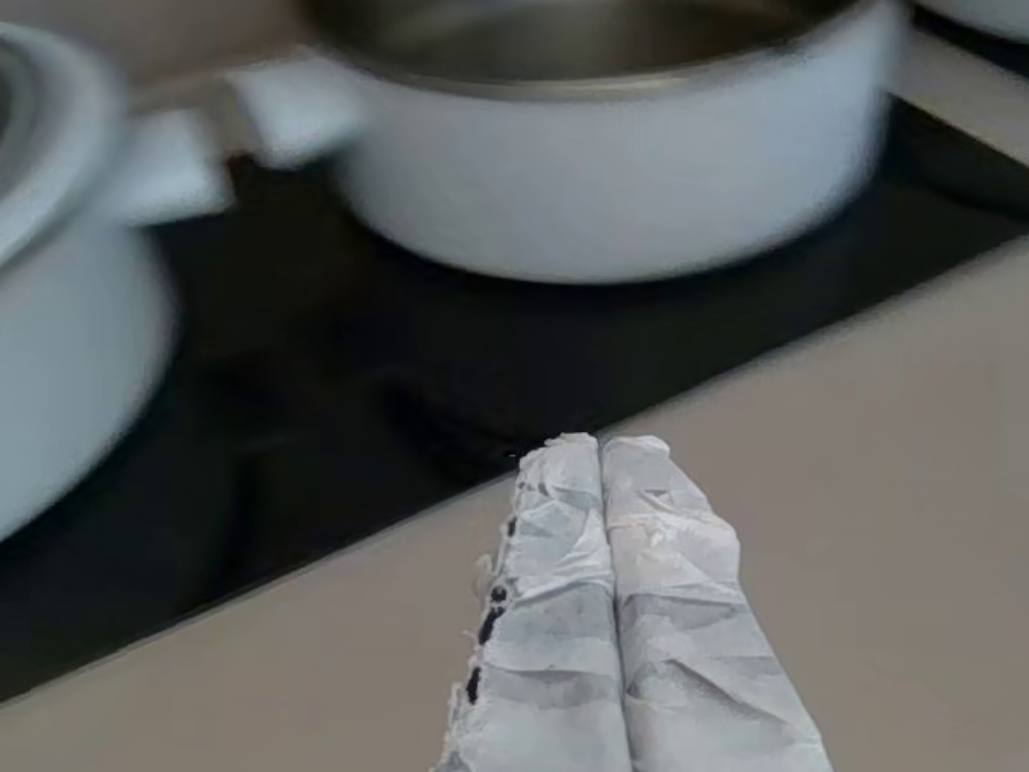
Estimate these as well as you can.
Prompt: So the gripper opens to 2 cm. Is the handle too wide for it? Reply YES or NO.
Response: YES

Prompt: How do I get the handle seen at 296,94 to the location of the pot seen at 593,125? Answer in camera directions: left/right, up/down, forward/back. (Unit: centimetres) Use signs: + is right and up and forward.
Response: 14.1, -3.4, -4.6

